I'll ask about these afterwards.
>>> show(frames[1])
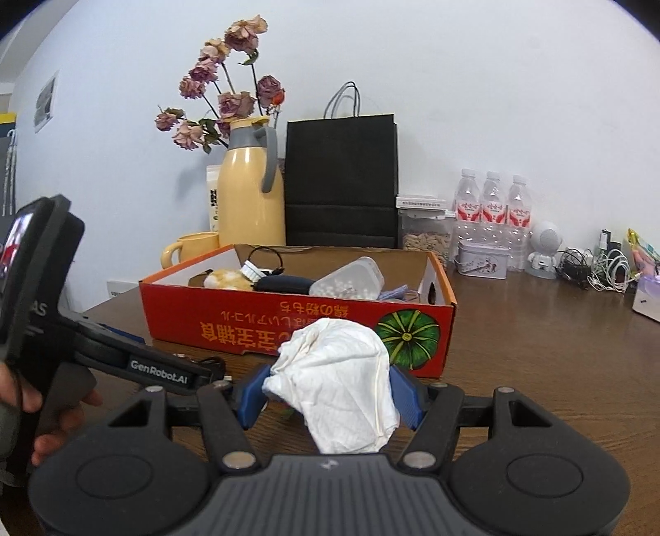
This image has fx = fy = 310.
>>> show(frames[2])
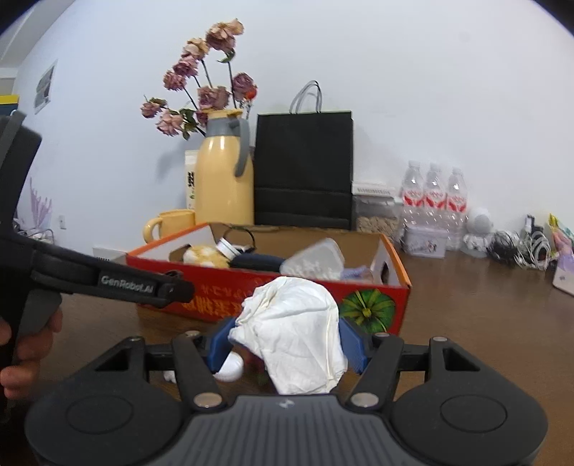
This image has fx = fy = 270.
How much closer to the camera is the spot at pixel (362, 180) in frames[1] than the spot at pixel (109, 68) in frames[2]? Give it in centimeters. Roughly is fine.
20

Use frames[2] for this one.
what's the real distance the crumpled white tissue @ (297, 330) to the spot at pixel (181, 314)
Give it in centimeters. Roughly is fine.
22

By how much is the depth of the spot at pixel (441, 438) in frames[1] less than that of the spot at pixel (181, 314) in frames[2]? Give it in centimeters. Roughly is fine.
23

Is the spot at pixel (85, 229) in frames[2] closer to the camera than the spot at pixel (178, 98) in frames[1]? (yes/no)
No

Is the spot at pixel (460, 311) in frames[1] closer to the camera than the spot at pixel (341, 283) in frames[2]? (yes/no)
No

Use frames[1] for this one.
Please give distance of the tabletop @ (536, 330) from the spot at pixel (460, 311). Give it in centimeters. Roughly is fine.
11

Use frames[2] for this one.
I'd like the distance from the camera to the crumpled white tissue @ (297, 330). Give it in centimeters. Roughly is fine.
12

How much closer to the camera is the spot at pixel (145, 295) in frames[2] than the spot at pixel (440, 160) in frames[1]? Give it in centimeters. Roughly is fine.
49

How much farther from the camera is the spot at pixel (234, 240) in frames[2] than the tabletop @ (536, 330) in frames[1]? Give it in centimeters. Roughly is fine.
16

